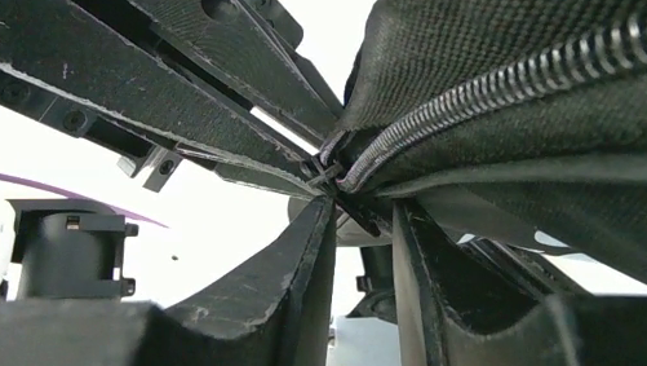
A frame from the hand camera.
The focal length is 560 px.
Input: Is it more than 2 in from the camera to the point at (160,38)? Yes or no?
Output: yes
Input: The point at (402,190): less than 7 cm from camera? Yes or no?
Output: no
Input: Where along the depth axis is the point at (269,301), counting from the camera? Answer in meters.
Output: Roughly 0.080 m from the viewpoint.
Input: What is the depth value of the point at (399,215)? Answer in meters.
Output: Maybe 0.128 m.
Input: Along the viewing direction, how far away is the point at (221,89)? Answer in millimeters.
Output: It's 151 mm away.
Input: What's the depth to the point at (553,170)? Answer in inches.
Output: It's 3.4 in away.
